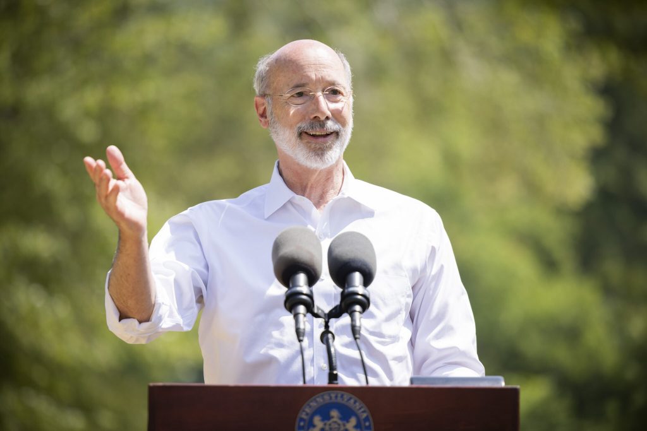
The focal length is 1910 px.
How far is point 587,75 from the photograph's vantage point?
81.3 feet

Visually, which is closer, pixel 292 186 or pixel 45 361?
pixel 292 186

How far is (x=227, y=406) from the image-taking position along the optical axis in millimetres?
4684

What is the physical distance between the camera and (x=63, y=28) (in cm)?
1937

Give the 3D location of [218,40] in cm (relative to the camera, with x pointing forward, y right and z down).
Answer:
(2502, -138, -229)

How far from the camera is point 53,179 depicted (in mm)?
19281

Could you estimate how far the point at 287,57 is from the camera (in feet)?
24.8

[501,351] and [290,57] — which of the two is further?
[501,351]

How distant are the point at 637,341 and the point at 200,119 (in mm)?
9059

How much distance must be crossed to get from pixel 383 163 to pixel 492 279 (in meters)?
7.57

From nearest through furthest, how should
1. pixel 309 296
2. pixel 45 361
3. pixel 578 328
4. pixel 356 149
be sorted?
pixel 309 296 < pixel 45 361 < pixel 356 149 < pixel 578 328

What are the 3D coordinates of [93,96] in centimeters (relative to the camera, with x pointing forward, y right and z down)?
(1933, -233, -121)

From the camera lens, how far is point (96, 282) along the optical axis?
19562 mm

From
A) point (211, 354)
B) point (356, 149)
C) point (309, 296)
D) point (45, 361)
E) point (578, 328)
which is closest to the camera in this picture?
point (309, 296)

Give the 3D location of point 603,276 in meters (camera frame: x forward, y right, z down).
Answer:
(34.09, 5.01, 1.09)

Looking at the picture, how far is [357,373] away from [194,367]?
20.6 meters

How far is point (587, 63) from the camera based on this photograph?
81.5 ft

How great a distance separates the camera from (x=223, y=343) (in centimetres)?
691

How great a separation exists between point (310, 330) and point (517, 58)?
16.2 meters

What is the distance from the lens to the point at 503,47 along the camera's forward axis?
22625mm

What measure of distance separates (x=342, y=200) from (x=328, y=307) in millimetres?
668

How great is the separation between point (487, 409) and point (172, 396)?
2.56ft

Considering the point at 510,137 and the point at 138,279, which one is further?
the point at 510,137
